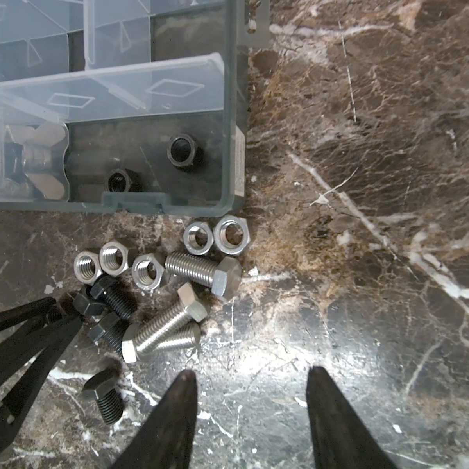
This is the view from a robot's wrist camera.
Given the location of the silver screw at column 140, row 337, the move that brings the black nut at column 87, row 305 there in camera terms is 4.7 cm to the right, 1.3 cm down and 2.2 cm back.
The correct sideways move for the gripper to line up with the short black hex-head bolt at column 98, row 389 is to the left.
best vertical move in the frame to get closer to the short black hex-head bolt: down
